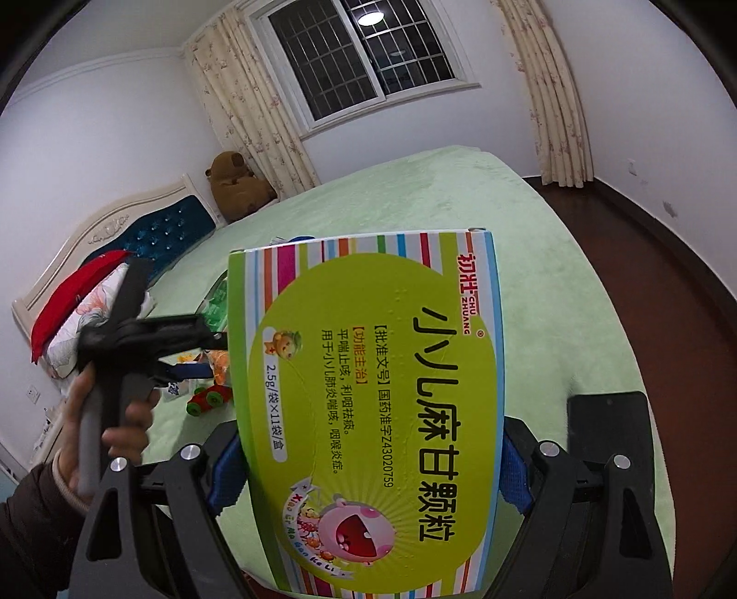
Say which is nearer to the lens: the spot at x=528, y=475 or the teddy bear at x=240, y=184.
the spot at x=528, y=475
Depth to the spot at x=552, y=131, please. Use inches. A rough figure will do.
50 in
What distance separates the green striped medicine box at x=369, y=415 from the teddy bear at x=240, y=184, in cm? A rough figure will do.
239 cm
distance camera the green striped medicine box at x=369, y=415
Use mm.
77 mm
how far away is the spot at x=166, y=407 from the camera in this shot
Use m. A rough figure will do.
0.30 m
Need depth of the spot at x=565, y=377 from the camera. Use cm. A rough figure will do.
16 cm
